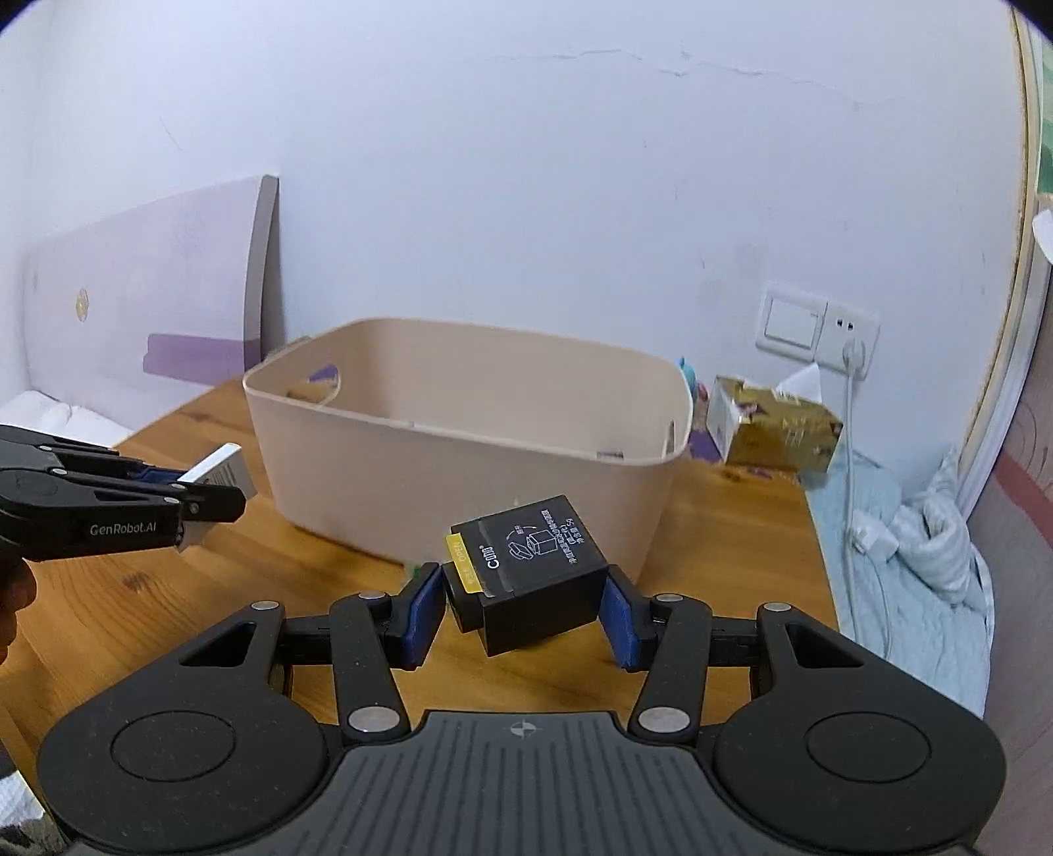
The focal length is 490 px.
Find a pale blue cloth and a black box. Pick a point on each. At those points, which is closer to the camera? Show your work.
Pale blue cloth: at (919, 616), depth ≈ 38.1 cm
Black box: at (528, 569), depth ≈ 12.5 cm
Comparison: 12.5 < 38.1
Closer: black box
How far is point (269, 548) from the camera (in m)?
0.33
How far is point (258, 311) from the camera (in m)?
0.74
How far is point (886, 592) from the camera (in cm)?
40.4
